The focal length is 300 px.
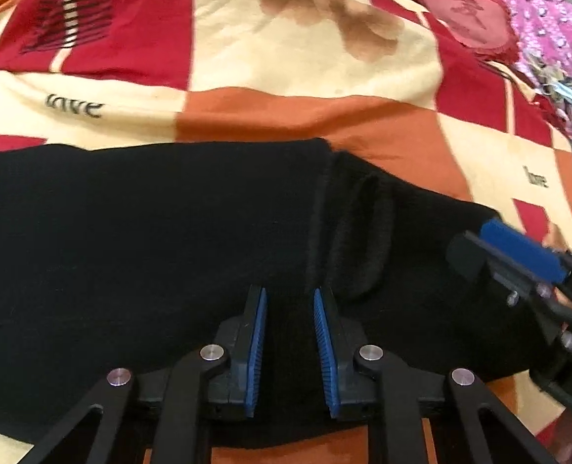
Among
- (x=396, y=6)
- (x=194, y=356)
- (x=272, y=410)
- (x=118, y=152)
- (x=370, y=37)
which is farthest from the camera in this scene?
(x=396, y=6)

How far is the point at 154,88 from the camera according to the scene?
19.2 cm

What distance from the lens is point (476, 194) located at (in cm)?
24.1

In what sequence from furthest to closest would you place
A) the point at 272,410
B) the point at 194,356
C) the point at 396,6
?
the point at 396,6
the point at 272,410
the point at 194,356

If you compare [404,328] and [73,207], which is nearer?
[73,207]

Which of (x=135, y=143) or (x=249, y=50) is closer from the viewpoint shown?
(x=135, y=143)

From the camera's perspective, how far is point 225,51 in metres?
0.215

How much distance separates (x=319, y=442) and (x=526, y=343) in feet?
0.335

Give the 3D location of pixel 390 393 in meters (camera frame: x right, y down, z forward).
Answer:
(0.025, 0.039, 0.063)

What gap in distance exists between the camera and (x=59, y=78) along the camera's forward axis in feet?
0.573

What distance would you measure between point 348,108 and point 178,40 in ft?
0.510

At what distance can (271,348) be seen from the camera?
122 mm

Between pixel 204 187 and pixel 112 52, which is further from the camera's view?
pixel 112 52

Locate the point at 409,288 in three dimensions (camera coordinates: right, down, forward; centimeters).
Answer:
(6.6, 3.0, 15.2)

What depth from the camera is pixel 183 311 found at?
0.120 metres

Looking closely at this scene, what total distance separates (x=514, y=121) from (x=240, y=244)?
1.280 ft

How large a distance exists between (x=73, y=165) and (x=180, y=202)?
2.53 inches

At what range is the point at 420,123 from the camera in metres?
0.262

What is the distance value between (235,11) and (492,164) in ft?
1.002

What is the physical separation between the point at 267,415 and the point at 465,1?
1.040 m

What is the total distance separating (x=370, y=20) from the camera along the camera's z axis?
0.235m

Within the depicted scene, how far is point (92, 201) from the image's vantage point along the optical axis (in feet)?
0.411

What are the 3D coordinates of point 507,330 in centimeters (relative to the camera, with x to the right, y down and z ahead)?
(8.8, 4.0, 9.3)
